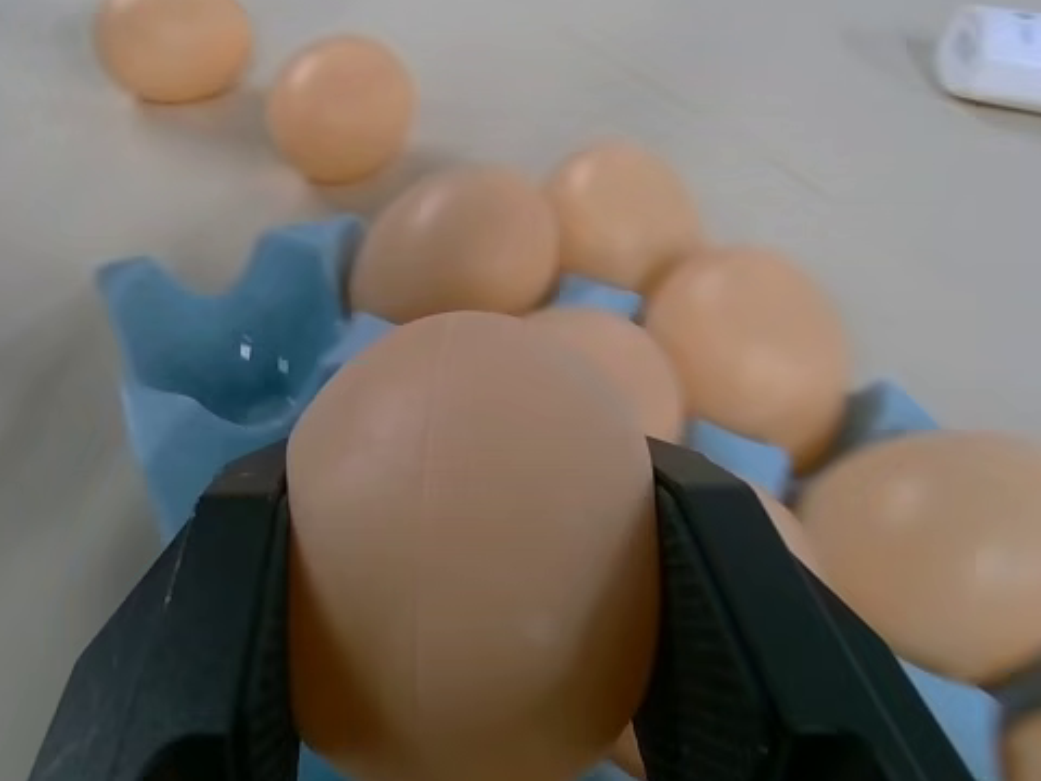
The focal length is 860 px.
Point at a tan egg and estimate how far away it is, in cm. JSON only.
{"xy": [476, 591], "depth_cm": 7.0}
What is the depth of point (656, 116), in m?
0.306
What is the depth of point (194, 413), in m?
0.154
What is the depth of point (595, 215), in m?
0.190
